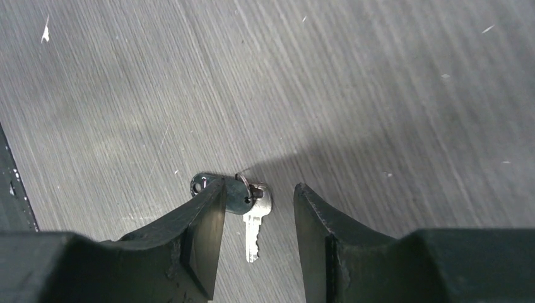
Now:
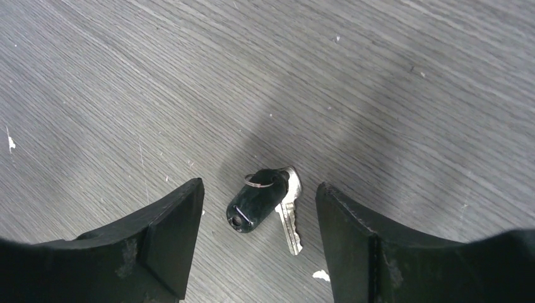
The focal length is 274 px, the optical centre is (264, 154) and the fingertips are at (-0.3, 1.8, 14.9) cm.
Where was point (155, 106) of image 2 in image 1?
[199, 105]
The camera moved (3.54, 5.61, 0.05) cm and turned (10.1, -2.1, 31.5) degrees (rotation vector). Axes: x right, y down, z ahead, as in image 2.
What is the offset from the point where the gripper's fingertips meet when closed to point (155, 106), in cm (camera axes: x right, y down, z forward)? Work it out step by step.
In image 1: (199, 105)
Lens distortion: small
Without the rotation = (199, 105) rotated by (-10.1, 2.1, -31.5) degrees = (206, 189)
Parallax in y = 189 - 106 = 83 px
Pixels from centre = 189 - 154 = 35 px
Depth = (focal length * move down - pixels from centre * move ahead) / parallax = (274 * 5.61 - 35 * 0.05) / 83 = (1537.14 - 1.75) / 83 = 1535.39 / 83 = 18.5 cm
Right of the camera = (x - centre x) * depth / focal length = (155 - 264) * 18.5 / 274 = -7.4 cm
Down from the camera = (y - centre y) * depth / focal length = (106 - 154) * 18.5 / 274 = -3.2 cm
Offset = (right, down, depth) - fingertips = (-7.4, -3.2, 18.5) - (-0.3, 1.8, 14.9) = (-7.1, -5.0, 3.6) cm
Would closing now pinch that exact spot? no
